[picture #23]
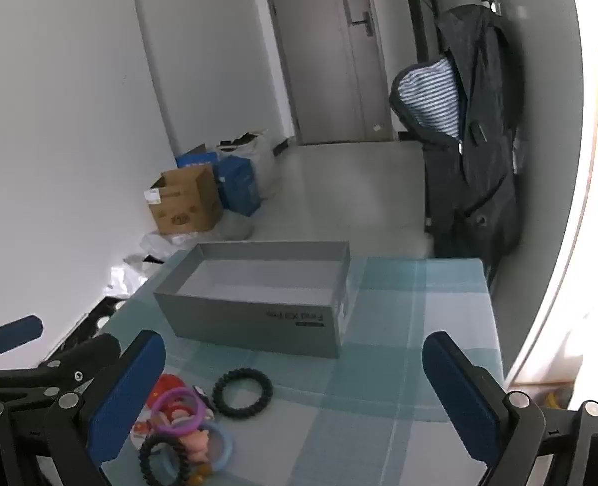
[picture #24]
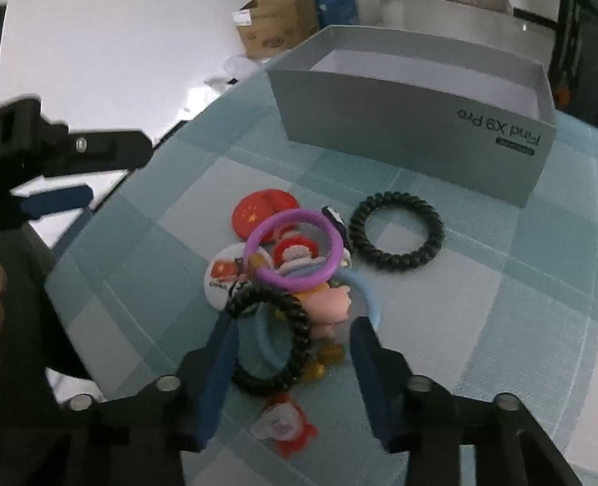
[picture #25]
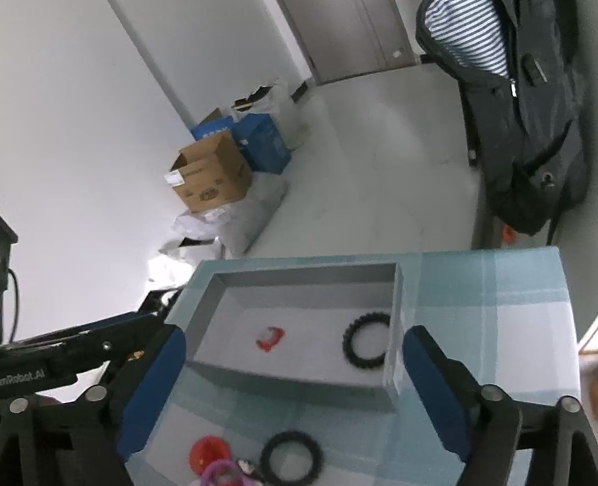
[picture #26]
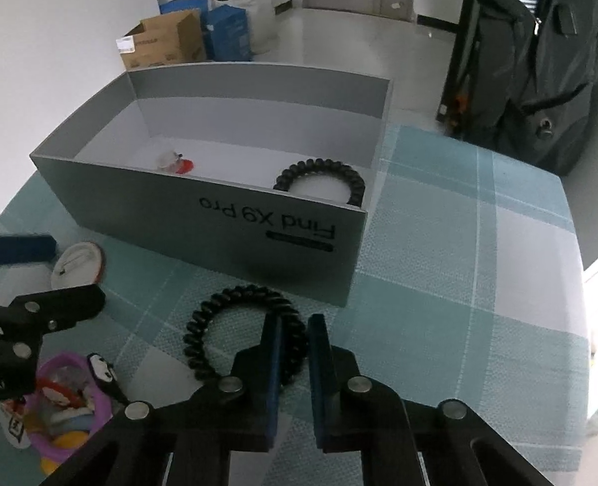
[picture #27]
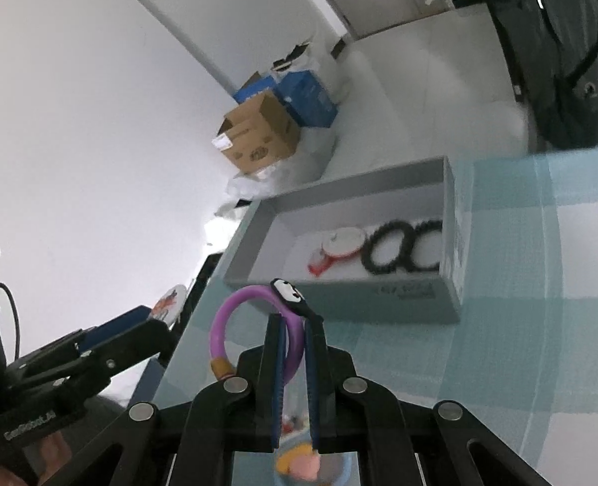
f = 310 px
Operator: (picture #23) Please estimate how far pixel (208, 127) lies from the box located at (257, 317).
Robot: ~161.6 cm
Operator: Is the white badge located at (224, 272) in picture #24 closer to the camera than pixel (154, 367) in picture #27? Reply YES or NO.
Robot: YES
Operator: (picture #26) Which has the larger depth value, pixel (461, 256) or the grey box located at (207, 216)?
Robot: pixel (461, 256)
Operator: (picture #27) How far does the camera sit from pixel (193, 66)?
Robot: ~110.5 cm
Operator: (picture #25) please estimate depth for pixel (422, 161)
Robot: ~108.4 cm
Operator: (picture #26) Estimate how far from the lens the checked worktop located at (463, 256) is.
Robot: ~14.4 cm
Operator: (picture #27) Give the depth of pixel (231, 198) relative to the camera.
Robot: ~127.1 cm
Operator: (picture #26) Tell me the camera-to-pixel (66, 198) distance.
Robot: ~14.1 cm
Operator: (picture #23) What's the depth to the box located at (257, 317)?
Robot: ~25.1 cm
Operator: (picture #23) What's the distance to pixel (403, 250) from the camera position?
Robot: ~107.7 cm
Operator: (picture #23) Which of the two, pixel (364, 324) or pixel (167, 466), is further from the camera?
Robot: pixel (364, 324)
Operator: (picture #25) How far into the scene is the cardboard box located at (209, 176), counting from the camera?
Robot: ~107.8 cm
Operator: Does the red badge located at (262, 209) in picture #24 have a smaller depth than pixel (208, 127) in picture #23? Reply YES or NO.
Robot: YES
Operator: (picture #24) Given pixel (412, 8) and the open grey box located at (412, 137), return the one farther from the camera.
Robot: pixel (412, 8)
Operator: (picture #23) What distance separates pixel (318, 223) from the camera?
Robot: ~137.2 cm
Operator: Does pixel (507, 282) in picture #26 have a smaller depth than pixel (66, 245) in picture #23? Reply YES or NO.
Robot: YES
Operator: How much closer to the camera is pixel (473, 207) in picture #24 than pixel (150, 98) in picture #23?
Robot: 99.7 cm
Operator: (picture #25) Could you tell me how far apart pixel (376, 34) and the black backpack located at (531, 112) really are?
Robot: ~211.7 cm
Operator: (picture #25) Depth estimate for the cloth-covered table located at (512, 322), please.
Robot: ~19.6 cm
